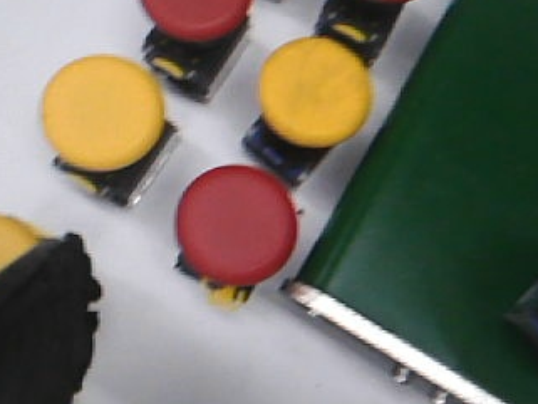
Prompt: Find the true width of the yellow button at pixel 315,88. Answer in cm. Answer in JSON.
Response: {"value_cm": 3.7}

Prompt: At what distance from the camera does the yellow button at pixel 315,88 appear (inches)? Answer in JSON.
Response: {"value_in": 10.6}

